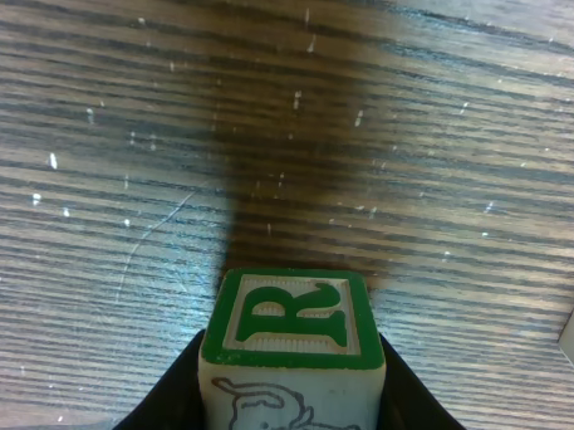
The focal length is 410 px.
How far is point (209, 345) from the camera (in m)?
0.072
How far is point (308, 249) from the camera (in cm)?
9.5
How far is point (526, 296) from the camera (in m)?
0.100
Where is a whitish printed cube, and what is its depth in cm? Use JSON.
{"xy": [290, 362], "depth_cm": 7.0}
